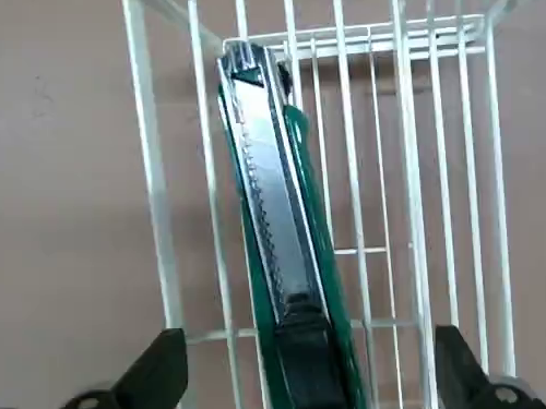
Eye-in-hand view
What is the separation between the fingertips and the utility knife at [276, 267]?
Approx. 3 centimeters.
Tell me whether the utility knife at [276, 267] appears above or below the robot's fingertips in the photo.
Above.
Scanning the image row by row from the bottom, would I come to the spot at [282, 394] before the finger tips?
Yes.
